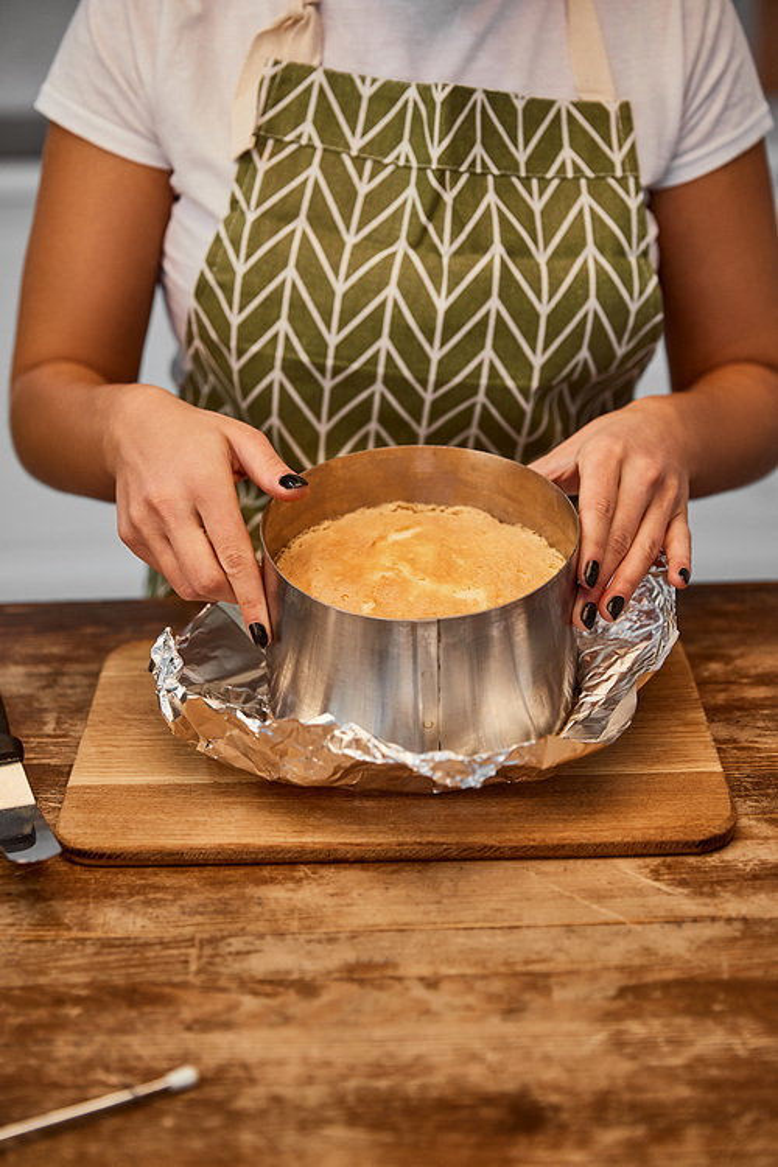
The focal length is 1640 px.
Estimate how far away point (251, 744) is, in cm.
87.5
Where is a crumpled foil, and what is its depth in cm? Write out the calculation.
Position in the image: (361, 760)
Edges: (165, 718), (637, 694)
Span in the image = sqrt((637 - 165)**2 + (718 - 694)**2) = 473 px
Actual span ~ 26.0 cm
Distance = focal length * actual span / span in the image = 1640 * 26.0 / 473 = 90.1 cm
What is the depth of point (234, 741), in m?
0.880
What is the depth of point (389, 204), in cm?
109.2
